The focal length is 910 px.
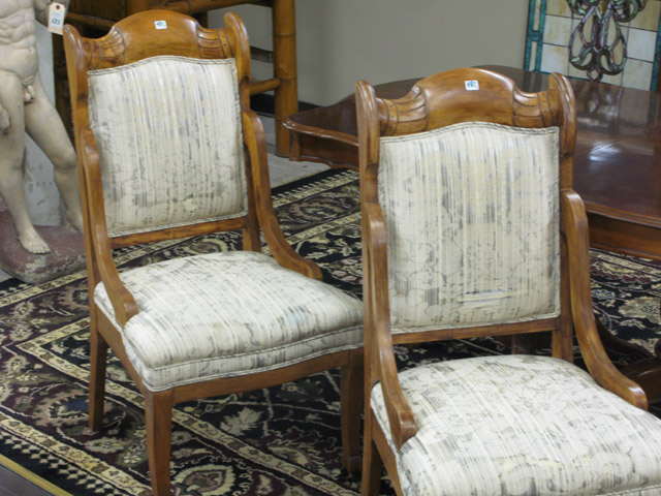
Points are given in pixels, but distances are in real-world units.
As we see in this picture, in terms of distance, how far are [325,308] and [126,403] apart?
0.88 meters

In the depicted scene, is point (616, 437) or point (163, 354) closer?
point (616, 437)

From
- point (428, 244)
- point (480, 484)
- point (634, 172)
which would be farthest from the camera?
point (634, 172)

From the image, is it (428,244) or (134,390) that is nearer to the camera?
(428,244)

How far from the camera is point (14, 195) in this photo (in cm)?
356

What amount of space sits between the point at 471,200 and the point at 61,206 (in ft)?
8.42

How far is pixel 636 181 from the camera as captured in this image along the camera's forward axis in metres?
2.20

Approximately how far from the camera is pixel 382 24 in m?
5.21

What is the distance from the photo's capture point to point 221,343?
2.05m

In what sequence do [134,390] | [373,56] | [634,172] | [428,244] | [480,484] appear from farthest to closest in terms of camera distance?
1. [373,56]
2. [134,390]
3. [634,172]
4. [428,244]
5. [480,484]

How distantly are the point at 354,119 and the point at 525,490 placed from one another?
1336 millimetres

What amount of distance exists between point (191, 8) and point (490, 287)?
3.06m

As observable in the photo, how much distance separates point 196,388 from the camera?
81.1 inches

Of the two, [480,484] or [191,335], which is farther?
[191,335]

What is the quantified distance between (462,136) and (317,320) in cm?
56

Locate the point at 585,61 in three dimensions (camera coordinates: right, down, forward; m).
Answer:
(1.25, -0.92, 4.48)

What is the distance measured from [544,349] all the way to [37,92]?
7.01ft

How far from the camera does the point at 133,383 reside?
2.83 meters

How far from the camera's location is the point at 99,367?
2.48m

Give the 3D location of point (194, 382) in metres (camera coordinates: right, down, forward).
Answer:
(-0.31, 0.30, 2.05)

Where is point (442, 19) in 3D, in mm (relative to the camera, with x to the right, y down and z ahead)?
(604, -1234, 4918)

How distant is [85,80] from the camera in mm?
2201

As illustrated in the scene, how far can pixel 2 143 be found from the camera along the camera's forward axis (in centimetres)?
345
